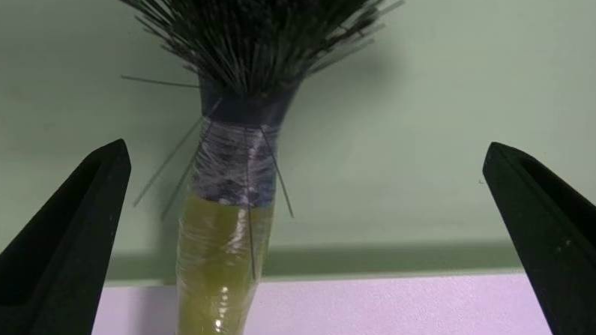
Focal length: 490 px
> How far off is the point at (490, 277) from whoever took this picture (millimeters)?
200 millimeters
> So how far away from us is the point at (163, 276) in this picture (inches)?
7.1 inches
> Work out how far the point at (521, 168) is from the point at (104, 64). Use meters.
0.130 meters
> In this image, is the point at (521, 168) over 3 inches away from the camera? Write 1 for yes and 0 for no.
1
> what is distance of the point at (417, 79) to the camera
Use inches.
6.7 inches
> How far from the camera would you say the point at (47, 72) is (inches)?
6.2 inches
